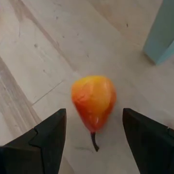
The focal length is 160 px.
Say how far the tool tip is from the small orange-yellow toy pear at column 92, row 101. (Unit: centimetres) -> 1.4
